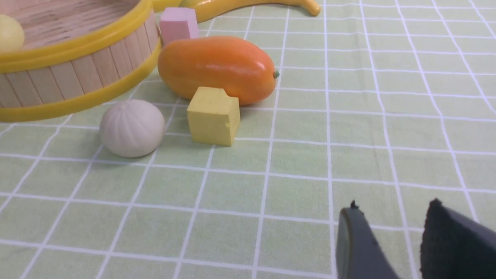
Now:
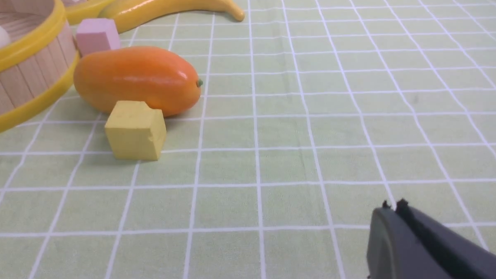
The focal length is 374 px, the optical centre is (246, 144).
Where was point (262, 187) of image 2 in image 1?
[333, 182]
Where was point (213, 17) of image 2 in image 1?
[288, 11]
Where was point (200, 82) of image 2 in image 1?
[277, 74]
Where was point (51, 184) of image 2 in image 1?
[133, 159]
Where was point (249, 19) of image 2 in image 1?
[324, 14]
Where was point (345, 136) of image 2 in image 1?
[423, 138]
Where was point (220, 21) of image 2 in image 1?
[294, 15]
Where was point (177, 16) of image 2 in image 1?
[252, 9]
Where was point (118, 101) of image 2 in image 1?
[199, 87]
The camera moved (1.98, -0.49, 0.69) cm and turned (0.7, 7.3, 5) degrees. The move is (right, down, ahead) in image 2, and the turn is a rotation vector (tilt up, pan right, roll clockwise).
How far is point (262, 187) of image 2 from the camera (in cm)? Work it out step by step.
In image 1: (333, 182)
Lens distortion: small
Corrected for the turn = (333, 182) rotated by (-0.7, -7.3, -5) degrees = (287, 180)
Parallax in x = 287 - 262 = 25 px
Pixels from centre = 287 - 246 = 41 px
Depth = (focal length × move right - pixels from centre × move ahead) / parallax = (374 × 1.98 - 41 × 0.69) / 25 = (740.52 - 28.29) / 25 = 712.23 / 25 = 28.5 cm
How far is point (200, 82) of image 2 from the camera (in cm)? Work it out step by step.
In image 1: (277, 74)
Lens distortion: small
Corrected for the turn = (277, 74) rotated by (-0.7, -7.3, -5) degrees = (223, 78)
Parallax in x = 223 - 200 = 23 px
Pixels from centre = 223 - 246 = -23 px
Depth = (focal length × move right - pixels from centre × move ahead) / parallax = (374 × 1.98 - (-23) × 0.69) / 23 = (740.52 - (-15.87)) / 23 = 756.39 / 23 = 32.9 cm
